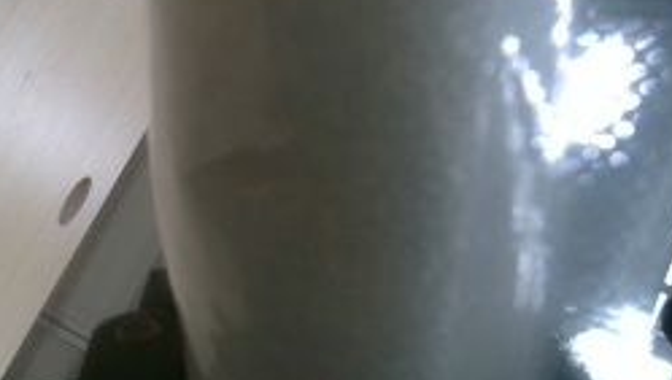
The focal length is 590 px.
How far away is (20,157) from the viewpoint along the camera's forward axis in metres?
0.356

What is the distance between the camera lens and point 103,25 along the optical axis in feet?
1.270

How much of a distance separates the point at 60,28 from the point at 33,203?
0.501 feet

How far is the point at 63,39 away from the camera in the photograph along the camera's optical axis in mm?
338

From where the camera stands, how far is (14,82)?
12.09 inches

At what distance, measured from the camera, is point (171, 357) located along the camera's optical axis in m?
0.071

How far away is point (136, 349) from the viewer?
0.233 feet

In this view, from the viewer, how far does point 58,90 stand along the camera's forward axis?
36.5cm

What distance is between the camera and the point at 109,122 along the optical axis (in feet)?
1.624

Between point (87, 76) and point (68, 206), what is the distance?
0.488 ft

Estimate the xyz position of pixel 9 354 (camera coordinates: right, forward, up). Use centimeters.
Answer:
(-32.0, 53.2, -16.3)

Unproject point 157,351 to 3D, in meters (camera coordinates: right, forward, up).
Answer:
(-0.022, 0.071, -0.021)

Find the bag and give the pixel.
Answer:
(373,227)
